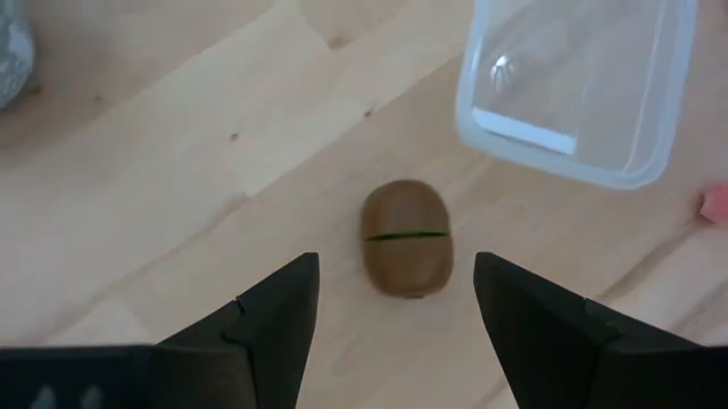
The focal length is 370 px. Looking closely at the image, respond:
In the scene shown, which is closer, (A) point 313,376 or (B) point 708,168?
(A) point 313,376

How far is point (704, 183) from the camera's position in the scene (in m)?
0.260

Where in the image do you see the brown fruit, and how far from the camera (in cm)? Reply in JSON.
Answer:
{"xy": [408, 238], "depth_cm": 18.9}

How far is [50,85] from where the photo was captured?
217 mm

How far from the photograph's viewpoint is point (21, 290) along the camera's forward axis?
0.208 metres

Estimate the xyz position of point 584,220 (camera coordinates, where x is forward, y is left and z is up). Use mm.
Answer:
(248, -147, -9)

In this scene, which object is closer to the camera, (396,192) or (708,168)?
(396,192)

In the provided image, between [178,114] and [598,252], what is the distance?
287mm

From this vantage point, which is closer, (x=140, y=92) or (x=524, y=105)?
(x=140, y=92)

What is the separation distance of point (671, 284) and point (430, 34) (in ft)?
0.782

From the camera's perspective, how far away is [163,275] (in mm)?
217

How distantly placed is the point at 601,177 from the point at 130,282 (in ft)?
1.015

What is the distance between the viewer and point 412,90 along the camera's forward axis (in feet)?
0.791

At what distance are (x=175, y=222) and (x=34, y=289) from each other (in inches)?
3.36

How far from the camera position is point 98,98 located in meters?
0.220

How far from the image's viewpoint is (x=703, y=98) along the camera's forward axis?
0.869 ft

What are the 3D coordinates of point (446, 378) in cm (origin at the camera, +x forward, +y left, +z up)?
(23.0, -5.0, -10.7)

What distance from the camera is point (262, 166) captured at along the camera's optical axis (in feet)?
0.746
